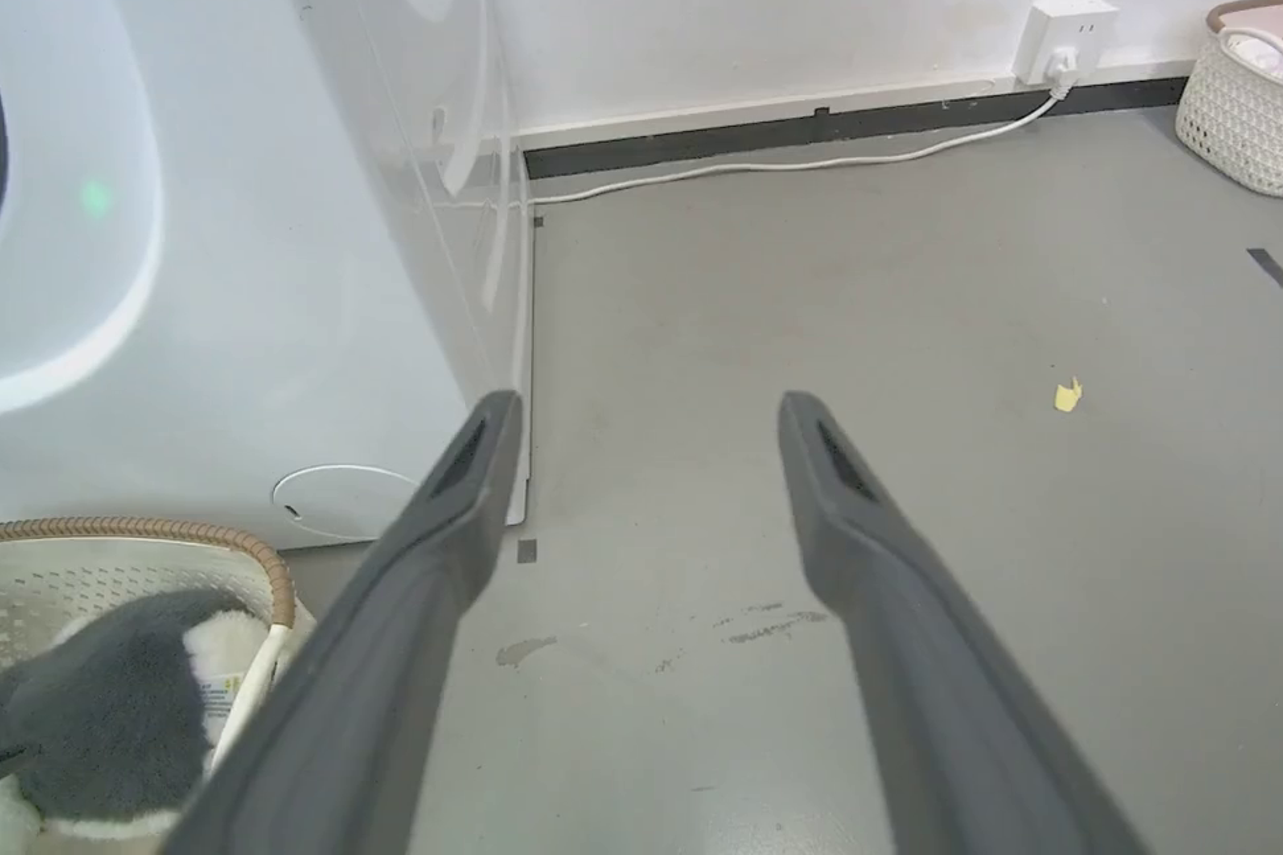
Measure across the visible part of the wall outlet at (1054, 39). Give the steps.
Actual span ~ 10.2 cm
Endpoints: (1024, 30), (1100, 54)
Apparent span = sqrt((1100 - 1024)**2 + (54 - 30)**2) = 80 px
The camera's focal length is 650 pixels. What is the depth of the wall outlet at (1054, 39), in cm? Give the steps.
Distance from the camera = focal length * actual span / apparent span = 650 * 10.2 / 80 = 82.9 cm
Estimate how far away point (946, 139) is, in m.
0.856
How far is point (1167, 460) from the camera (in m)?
0.546
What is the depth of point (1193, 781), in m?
0.396
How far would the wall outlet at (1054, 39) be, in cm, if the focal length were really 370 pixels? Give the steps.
Distance from the camera = focal length * actual span / apparent span = 370 * 10.2 / 80 = 47.2 cm
